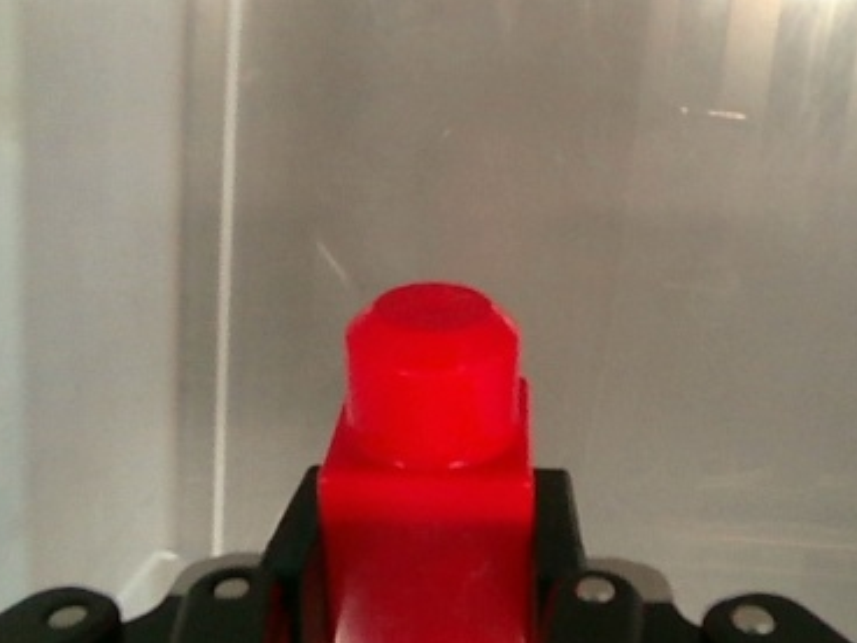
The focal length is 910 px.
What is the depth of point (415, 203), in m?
0.241
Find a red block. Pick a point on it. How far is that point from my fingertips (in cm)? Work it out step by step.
Where the fingertips would meet: at (435, 556), depth ≈ 16.4 cm
Red block: at (427, 497), depth ≈ 13.4 cm
Ahead = object depth - fingertip depth = 13.4 - 16.4 = -3.0 cm
Right of the fingertips ≈ 0.1 cm
Down from the fingertips ≈ -2.0 cm
Straight-line distance = √(ahead² + right² + down²) = √((-3.0)² + 0.1² + (-2.0)²) = 3.6 cm
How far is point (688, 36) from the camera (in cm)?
23.0
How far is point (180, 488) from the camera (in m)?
0.262
